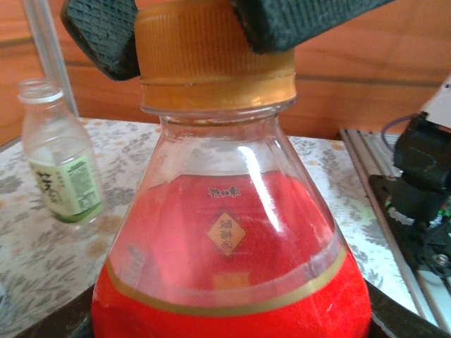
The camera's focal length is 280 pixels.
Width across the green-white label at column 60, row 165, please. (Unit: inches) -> 2.4 in.
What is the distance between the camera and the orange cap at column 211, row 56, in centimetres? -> 5.9 cm.
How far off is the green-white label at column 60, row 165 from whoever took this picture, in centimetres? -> 30.2 cm.
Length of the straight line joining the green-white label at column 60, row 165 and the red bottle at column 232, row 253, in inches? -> 12.0 in.
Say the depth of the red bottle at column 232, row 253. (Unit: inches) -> 2.4 in.
